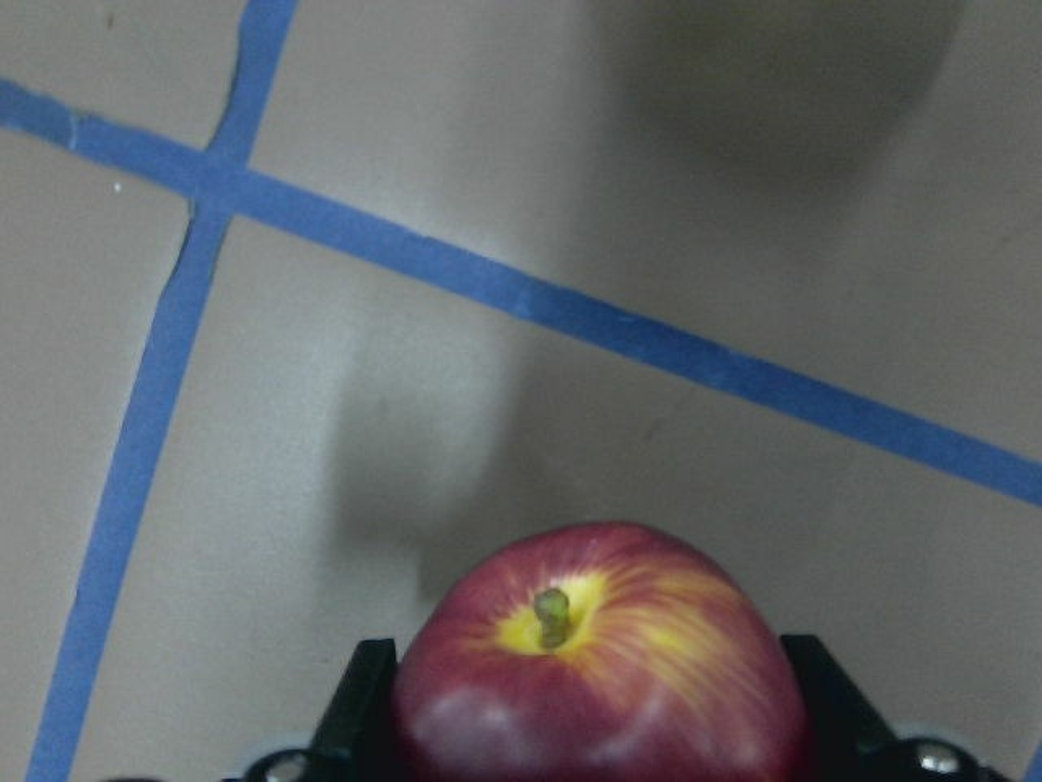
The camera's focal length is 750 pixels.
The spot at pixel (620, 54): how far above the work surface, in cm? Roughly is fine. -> 0 centimeters
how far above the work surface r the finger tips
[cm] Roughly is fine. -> 2 centimeters
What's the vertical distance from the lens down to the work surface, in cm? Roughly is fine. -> 17 centimeters
